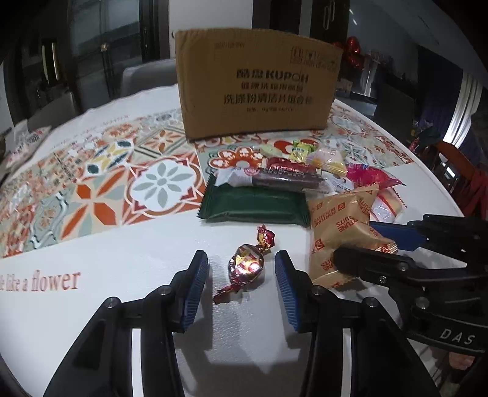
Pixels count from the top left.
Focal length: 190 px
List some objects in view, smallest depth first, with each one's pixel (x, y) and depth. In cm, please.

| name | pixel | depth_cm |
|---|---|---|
| shiny red wrapped candy | [247, 263] | 11.4 |
| dark green snack packet | [254, 204] | 15.2 |
| pink candy wrapper | [361, 175] | 17.9 |
| shiny red wrapped candy | [278, 164] | 18.1 |
| brown cardboard box | [232, 81] | 18.6 |
| yellow candy packet | [330, 160] | 18.7 |
| yellow candy packet | [300, 151] | 21.1 |
| gray chair | [135, 79] | 48.1 |

